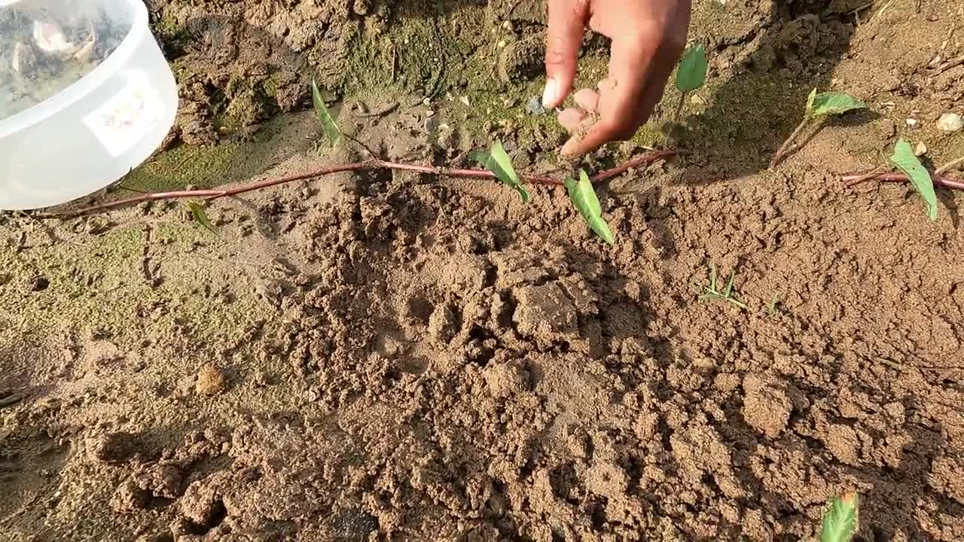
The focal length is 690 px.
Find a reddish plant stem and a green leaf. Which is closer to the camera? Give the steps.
Reddish plant stem: at (341, 170), depth ~ 48.5 cm
Green leaf: at (916, 175), depth ~ 42.3 cm
Compare the depths: 42.3 < 48.5
Answer: green leaf
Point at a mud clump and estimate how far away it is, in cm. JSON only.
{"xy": [765, 405], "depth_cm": 37.2}
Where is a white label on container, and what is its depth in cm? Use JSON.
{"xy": [126, 116], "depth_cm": 46.9}
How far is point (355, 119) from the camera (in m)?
0.52
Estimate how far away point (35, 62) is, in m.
0.52
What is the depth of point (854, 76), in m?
0.50
